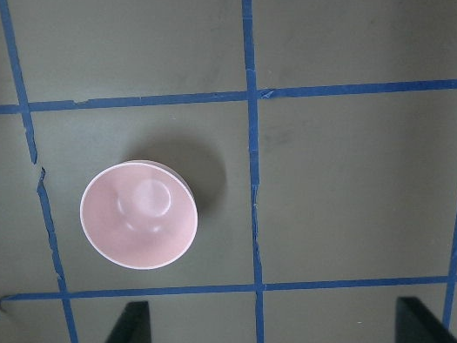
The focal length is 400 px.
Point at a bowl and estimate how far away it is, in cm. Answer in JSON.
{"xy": [138, 213], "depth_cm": 46.6}
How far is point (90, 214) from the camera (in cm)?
41.8
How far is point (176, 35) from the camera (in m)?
0.407
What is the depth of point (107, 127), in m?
0.439
